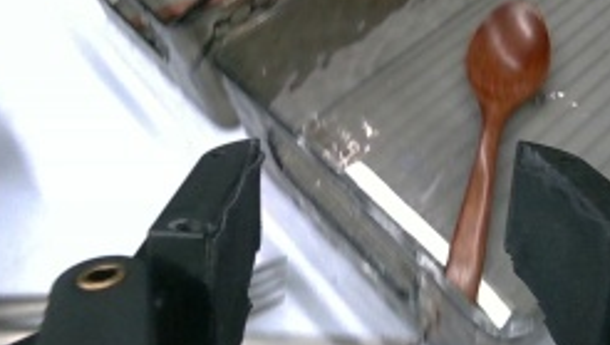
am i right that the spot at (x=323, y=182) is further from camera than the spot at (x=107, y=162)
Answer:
Nope
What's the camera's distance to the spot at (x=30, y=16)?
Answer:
15.0 inches or so.
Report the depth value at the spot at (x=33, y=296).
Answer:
About 10.1 inches.
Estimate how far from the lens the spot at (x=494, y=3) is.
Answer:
About 12.2 inches.
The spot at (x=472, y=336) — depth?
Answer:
About 6.4 inches.
